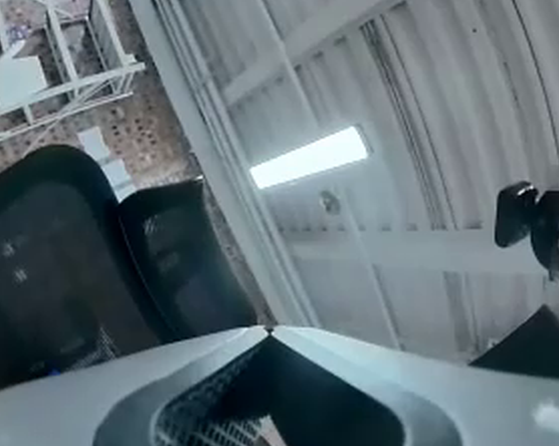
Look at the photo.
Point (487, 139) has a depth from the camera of 61 in.
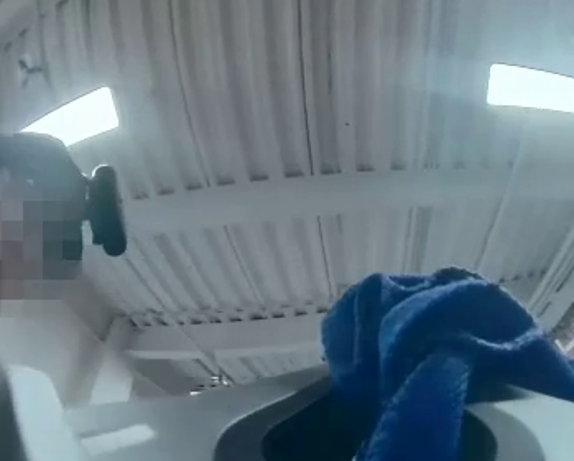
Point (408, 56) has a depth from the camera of 46 in.
